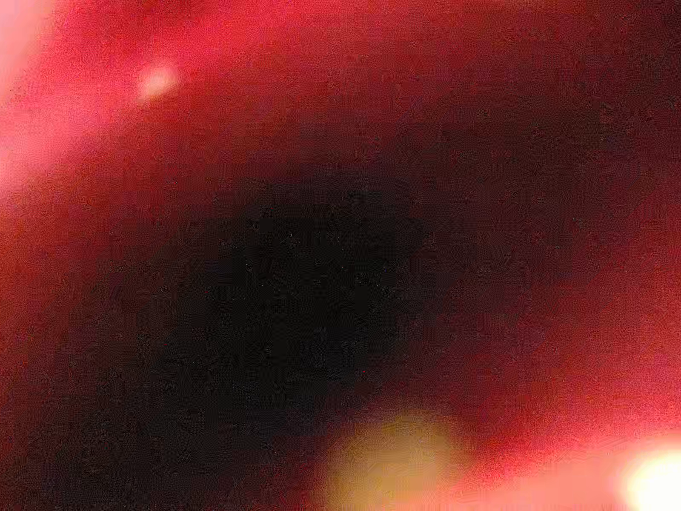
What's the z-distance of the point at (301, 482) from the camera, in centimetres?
1.5
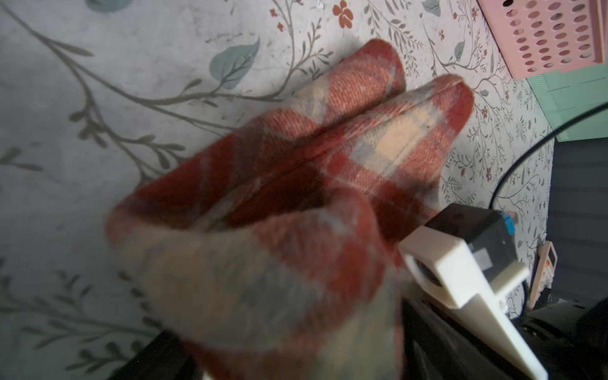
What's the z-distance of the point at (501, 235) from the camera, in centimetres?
10.3
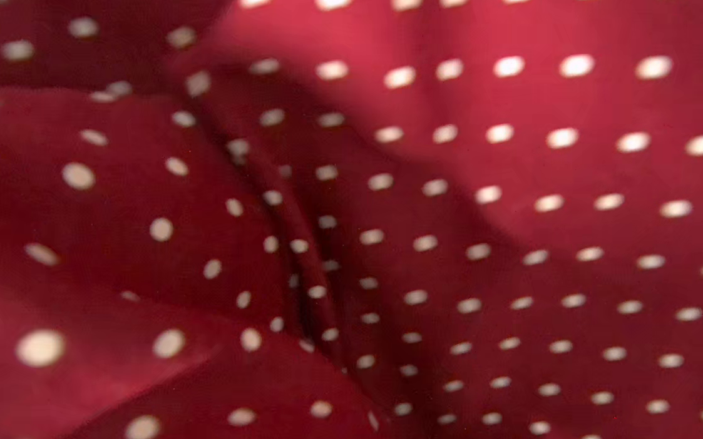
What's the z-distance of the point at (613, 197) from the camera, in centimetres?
9.4
